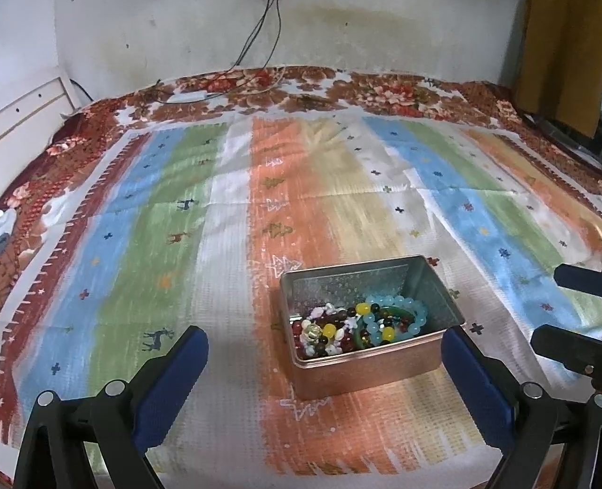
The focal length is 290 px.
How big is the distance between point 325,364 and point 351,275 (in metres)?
0.101

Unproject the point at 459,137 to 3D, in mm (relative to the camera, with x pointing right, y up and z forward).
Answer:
(473, 328, 735)

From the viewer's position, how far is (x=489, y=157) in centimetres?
64.5

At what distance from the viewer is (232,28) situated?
0.850 metres

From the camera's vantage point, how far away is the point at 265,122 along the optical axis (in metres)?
0.716

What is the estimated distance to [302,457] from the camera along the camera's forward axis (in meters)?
0.177

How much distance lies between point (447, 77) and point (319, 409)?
4.610 ft

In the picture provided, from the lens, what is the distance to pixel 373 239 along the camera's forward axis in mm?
389

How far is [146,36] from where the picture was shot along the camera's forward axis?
2.599 feet

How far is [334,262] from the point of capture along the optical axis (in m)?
0.351

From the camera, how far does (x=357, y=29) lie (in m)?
0.906

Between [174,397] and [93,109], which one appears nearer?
[174,397]

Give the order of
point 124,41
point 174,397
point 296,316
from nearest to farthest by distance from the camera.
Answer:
point 174,397
point 296,316
point 124,41

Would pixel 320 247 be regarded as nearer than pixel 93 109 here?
Yes

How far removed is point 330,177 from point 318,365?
38.0 centimetres

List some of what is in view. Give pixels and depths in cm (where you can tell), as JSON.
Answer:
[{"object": "pale blue bead bracelet", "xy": [410, 306]}, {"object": "floral bed blanket", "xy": [394, 94], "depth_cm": 92.8}, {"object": "striped multicolour woven cloth", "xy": [206, 240], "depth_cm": 37.7}]

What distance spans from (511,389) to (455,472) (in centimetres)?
17.2

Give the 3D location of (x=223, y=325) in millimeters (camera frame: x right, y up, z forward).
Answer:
(-79, -81, 278)
